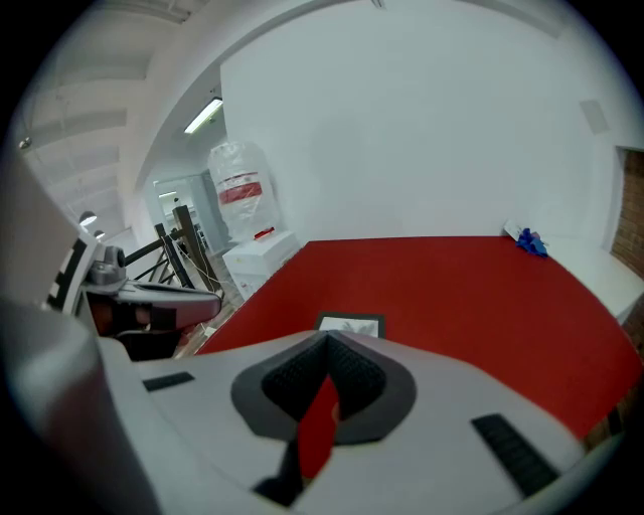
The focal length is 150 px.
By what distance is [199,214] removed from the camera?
3.504m

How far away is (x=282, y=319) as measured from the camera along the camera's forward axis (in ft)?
1.216

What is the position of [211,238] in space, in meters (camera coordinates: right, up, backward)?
(-3.377, 0.557, -3.899)

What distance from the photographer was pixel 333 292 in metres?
0.436

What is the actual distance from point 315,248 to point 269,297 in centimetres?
35.8

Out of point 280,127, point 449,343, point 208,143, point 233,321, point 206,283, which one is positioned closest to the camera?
point 449,343

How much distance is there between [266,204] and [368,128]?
0.562 meters

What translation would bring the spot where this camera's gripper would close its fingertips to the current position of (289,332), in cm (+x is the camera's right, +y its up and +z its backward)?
(-7.7, -12.2, -22.2)

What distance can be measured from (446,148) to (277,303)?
86.2 cm

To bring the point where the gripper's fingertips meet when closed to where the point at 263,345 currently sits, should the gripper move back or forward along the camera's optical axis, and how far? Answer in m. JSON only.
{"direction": "back", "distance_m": 0.032}

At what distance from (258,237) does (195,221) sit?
4.659 meters

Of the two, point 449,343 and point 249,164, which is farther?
point 249,164

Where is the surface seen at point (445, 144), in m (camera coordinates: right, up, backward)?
(0.487, 0.461, -0.435)

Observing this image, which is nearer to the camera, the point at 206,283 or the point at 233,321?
the point at 233,321

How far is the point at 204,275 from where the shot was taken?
1677 mm

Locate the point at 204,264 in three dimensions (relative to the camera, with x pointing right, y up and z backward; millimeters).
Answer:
(-1539, -83, -1645)

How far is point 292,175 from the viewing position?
723mm

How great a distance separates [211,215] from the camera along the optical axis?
380.1cm

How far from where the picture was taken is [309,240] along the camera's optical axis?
0.868 meters

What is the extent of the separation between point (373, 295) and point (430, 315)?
0.149 metres

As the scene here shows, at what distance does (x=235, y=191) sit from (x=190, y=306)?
1.952 feet

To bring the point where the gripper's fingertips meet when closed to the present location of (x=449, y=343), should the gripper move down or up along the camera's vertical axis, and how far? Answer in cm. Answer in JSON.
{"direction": "down", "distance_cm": 11.1}

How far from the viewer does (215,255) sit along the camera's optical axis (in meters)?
3.818

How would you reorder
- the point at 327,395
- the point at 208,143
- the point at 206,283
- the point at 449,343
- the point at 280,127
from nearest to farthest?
1. the point at 327,395
2. the point at 449,343
3. the point at 280,127
4. the point at 206,283
5. the point at 208,143

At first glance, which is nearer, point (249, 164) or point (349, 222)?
point (249, 164)

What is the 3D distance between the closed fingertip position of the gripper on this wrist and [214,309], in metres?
0.117

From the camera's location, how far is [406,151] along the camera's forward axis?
51.0cm
